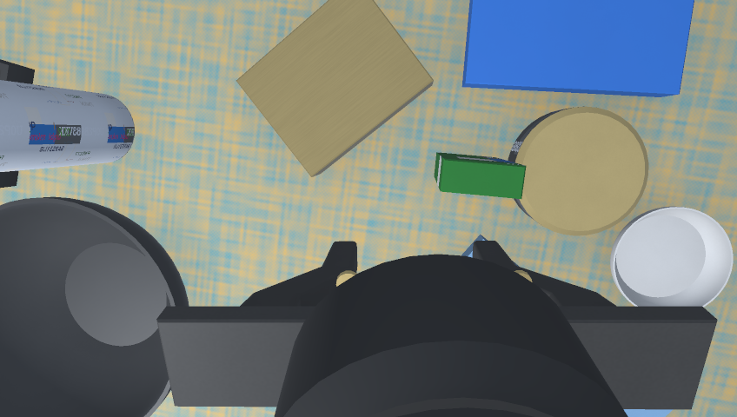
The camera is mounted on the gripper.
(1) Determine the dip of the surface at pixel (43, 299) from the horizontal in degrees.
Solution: 40
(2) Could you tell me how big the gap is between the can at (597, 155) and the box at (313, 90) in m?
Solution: 0.071
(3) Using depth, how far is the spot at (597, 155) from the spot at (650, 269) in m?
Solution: 0.104
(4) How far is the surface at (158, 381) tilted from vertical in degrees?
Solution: 32
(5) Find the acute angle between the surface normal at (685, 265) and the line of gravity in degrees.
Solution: 0
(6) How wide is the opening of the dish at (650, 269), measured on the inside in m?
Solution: 0.075
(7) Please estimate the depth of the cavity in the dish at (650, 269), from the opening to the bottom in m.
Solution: 0.016
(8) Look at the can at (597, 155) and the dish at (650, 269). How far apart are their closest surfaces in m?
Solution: 0.011
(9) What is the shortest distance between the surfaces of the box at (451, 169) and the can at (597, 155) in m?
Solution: 0.008
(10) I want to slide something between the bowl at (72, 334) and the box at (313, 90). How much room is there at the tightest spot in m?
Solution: 0.111
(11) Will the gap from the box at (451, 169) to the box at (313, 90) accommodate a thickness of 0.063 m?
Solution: no
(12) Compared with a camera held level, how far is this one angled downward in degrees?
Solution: 80
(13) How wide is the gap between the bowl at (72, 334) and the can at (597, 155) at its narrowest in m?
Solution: 0.236
